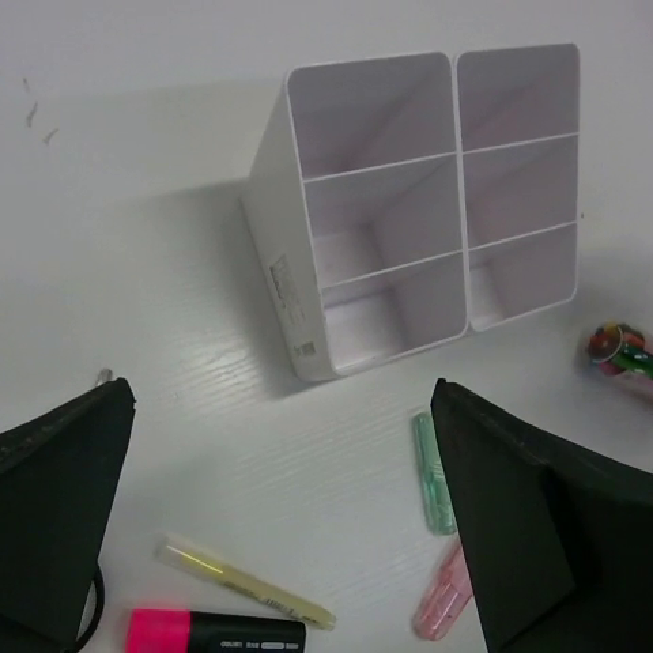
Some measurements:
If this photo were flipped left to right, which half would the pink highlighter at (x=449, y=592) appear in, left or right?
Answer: left
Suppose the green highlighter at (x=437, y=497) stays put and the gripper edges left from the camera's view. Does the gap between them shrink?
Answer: no
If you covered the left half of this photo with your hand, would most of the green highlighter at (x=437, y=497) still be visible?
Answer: yes
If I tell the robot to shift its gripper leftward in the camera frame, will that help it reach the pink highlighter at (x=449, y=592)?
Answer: no
